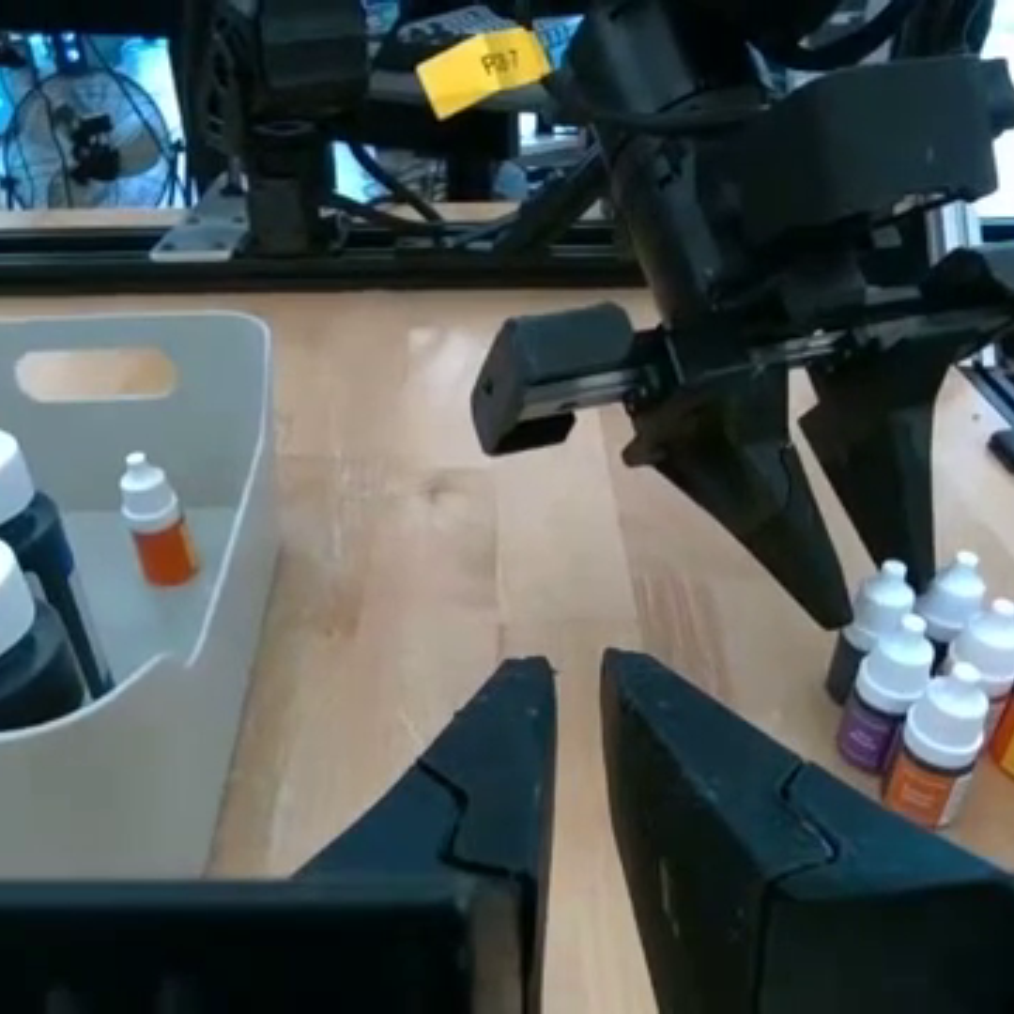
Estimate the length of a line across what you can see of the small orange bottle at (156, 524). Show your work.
Actual size ≈ 4.8 cm
Endpoints: (131, 453), (177, 584)
Size in pixels = sqrt((177 - 131)^2 + (584 - 453)^2) = 139 px
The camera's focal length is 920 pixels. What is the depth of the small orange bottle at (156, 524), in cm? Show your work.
Depth = focal length * actual size / size in pixels = 920 * 4.8 / 139 = 31.8 cm
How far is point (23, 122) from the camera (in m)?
3.170
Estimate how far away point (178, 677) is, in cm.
19.6
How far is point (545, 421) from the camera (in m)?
0.271
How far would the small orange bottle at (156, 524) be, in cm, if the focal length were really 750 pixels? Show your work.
Depth = focal length * actual size / size in pixels = 750 * 4.8 / 139 = 25.9 cm
